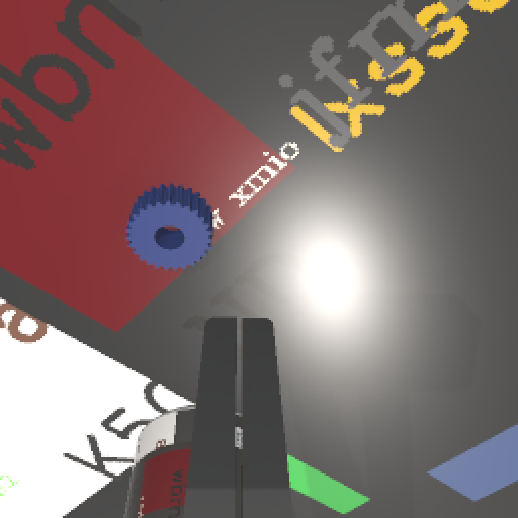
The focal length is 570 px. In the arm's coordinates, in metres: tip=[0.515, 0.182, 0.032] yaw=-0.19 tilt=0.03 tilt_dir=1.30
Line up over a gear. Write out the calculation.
Gear: pixel (170, 241)
Spot straight below the gripper: (239, 136)
Gap right in the image: about -0.020 m
Gap up in the image: about -0.032 m
Image right, in the arm's axes = (cos(yaw), sin(yaw)) = (cos(-0.19), sin(-0.19)) = (0.982, -0.189)
Image up, in the arm's axes = (-sin(yaw), cos(yaw)) = (0.189, 0.982)
Move = gap right * image right + gap up * image up = -0.020 * (0.982, -0.189) + (-0.032) * (0.189, 0.982) = (-0.026, -0.028) m
Goal = tip + move = (0.515, 0.182) + (-0.026, -0.028) = (0.489, 0.154) m
Length of the move = sqrt((-0.026)^2 + (-0.028)^2) = 0.038 m
Lined up already (within 0.02 m)? 0.038 >= 0.02, so no
